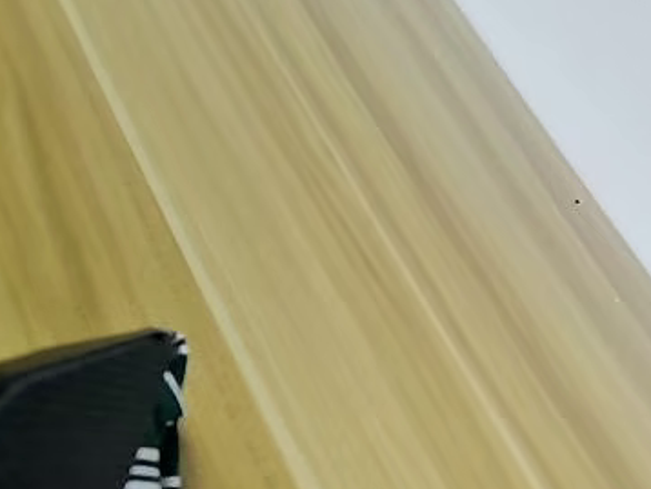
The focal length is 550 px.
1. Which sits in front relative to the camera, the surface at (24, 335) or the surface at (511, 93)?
surface at (24, 335)
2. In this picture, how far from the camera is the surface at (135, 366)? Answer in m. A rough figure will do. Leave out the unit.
0.09
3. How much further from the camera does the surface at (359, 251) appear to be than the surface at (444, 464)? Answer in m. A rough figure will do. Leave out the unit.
0.06
